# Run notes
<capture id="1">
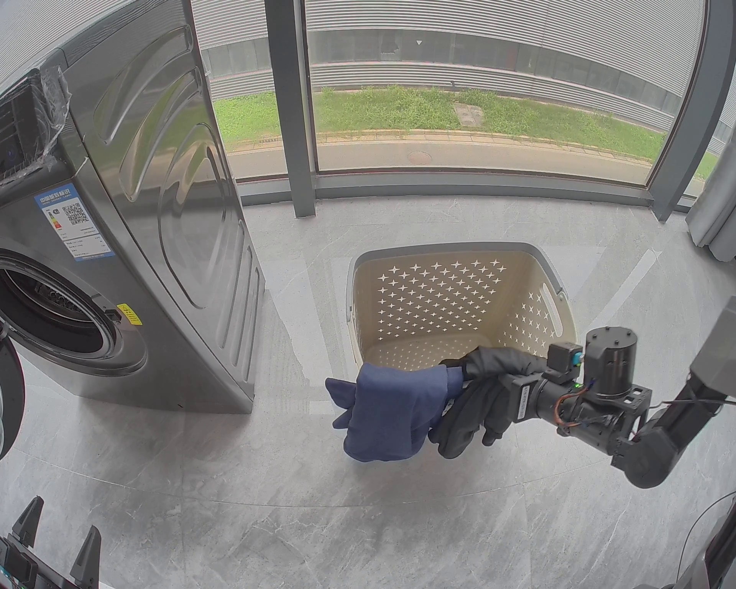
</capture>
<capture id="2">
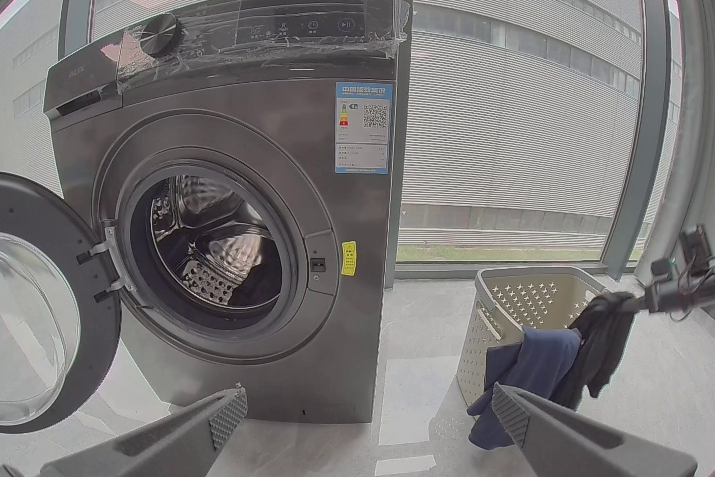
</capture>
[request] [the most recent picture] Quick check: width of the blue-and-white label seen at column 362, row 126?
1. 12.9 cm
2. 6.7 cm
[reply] 2.
